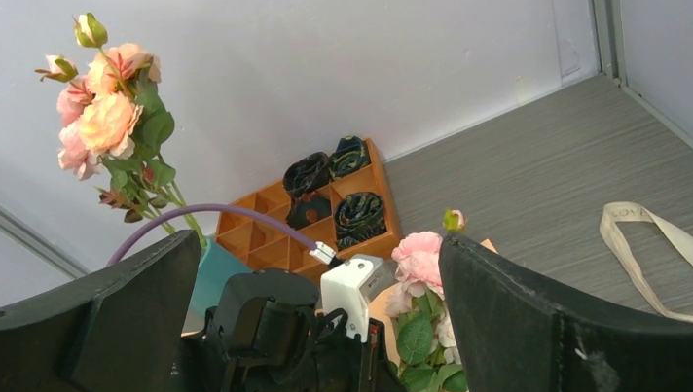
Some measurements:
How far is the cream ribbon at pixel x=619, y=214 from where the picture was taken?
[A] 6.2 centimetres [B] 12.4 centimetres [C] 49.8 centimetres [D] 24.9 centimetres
C
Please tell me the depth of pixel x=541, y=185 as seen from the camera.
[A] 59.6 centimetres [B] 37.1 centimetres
A
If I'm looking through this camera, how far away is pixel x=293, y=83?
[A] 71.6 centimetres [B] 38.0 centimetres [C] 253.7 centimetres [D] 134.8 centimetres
A
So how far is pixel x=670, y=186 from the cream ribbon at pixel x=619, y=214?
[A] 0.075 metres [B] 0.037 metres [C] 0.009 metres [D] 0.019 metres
A
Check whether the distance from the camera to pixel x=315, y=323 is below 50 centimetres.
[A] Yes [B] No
A
